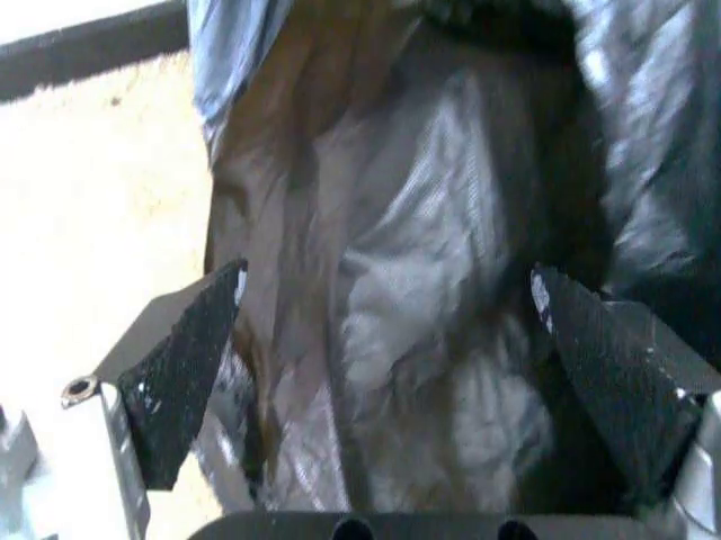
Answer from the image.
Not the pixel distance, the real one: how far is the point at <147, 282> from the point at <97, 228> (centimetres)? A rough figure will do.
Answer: 7 centimetres
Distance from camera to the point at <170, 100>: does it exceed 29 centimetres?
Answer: yes
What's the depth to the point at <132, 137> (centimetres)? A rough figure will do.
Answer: 41 centimetres
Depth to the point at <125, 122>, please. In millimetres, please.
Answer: 412 millimetres
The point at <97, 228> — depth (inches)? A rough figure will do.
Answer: 15 inches
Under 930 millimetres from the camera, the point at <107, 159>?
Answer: yes
